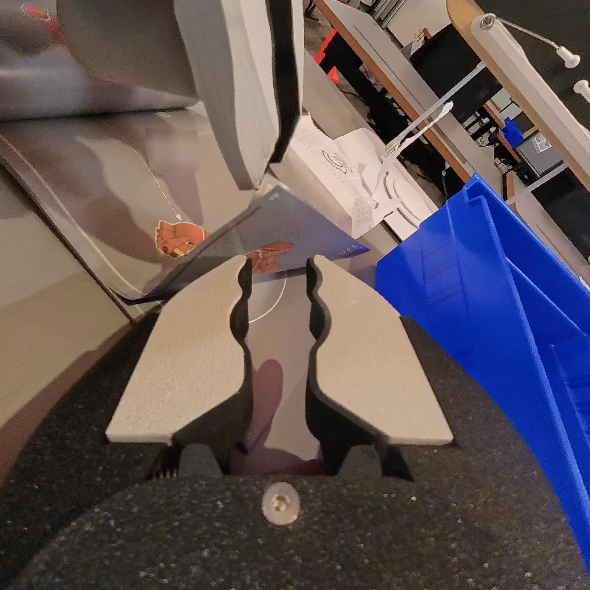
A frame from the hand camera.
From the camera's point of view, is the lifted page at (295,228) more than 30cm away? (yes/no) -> no
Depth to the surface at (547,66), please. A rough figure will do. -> about 32cm
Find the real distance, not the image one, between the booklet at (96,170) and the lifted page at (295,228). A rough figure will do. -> about 11cm
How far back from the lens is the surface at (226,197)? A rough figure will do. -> about 21cm
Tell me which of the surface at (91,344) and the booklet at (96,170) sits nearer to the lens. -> the surface at (91,344)
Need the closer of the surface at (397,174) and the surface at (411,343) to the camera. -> the surface at (411,343)
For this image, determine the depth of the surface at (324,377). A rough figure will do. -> about 8cm
